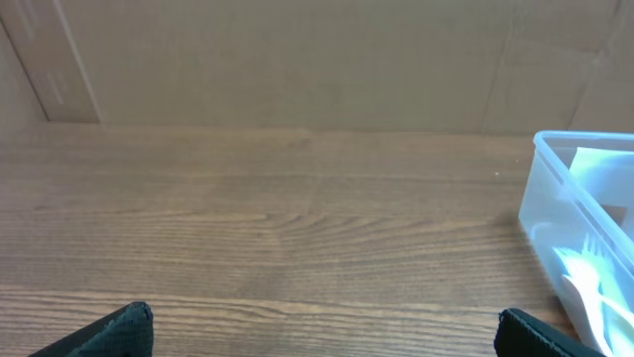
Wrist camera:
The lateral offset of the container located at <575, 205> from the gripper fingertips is 0.19m right.
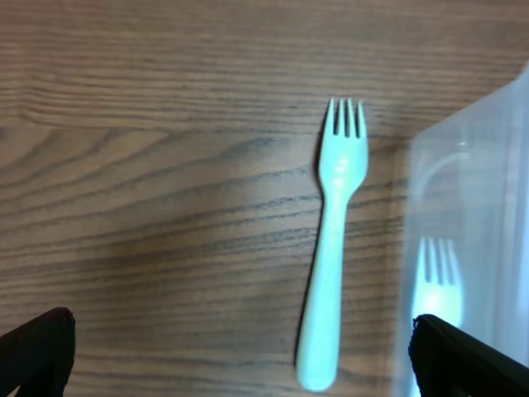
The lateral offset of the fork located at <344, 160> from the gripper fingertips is 0.05m right.
